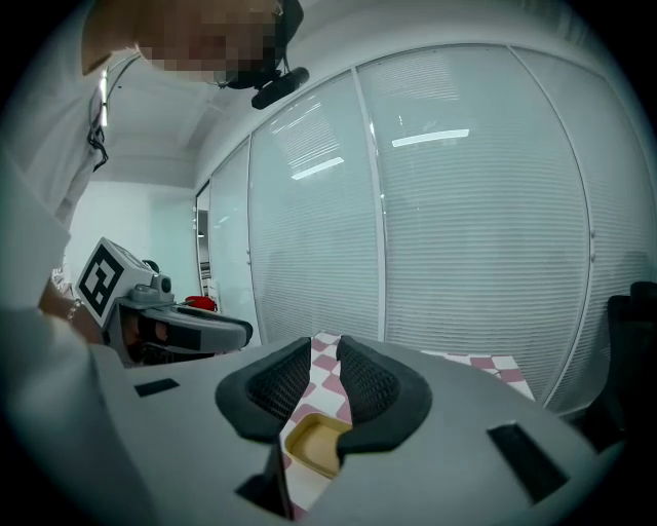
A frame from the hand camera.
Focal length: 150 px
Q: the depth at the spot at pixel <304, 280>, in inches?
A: 37.0 inches
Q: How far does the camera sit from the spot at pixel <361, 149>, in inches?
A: 26.6 inches
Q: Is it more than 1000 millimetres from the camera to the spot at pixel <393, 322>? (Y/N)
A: N
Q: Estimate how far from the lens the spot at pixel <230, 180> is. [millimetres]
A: 1409 millimetres
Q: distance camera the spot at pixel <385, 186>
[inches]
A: 25.4 inches
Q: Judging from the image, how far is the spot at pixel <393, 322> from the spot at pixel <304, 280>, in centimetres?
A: 55.3 centimetres
